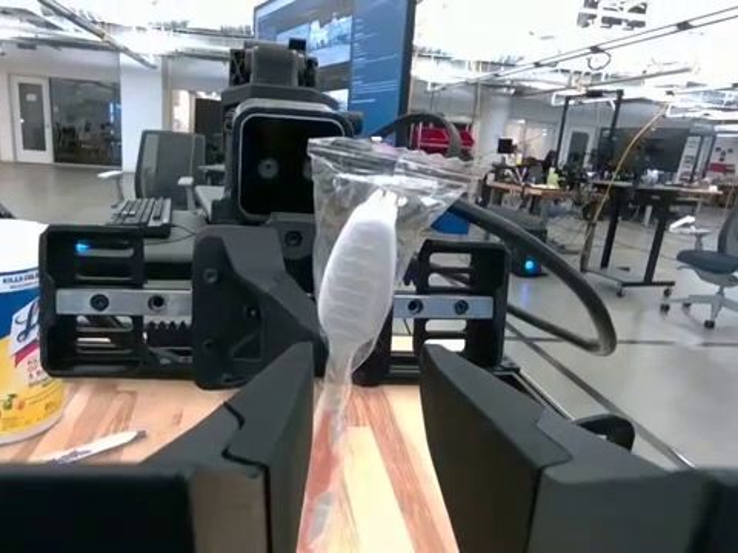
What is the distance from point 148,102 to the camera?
202.35 inches

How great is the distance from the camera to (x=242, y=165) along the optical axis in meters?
0.20

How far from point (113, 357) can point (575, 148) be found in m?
6.09

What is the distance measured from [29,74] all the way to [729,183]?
23.871 feet

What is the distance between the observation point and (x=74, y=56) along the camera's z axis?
16.046ft

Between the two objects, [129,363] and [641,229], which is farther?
[641,229]

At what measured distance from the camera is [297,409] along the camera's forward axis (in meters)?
0.08

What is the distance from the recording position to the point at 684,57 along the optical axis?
5516 millimetres

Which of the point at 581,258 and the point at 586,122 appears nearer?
the point at 581,258

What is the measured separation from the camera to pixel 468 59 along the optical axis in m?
5.72

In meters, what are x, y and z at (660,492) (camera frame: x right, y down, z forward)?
(0.024, 0.018, 0.043)

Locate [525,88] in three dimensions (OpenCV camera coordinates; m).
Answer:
(1.752, -2.141, 5.854)

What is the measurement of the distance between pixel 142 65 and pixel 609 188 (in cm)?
486.3

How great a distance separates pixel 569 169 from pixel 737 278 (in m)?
2.03

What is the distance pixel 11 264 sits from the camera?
1.403 ft

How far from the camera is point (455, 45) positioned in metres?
5.64

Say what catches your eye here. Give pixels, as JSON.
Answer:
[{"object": "wrapper", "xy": [328, 403]}]

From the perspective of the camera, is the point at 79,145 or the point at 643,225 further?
the point at 643,225
